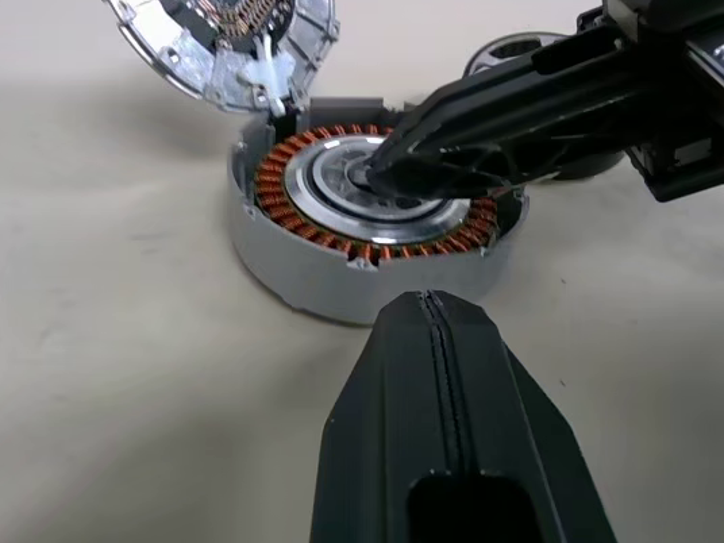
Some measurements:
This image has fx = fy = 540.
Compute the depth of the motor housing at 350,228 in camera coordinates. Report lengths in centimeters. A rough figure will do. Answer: 15
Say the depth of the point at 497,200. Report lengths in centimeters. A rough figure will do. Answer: 17
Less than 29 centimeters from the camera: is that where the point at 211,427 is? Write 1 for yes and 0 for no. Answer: 1
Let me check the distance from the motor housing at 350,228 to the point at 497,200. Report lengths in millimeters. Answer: 52
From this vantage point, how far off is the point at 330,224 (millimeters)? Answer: 148
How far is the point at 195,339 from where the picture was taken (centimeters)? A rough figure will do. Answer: 14
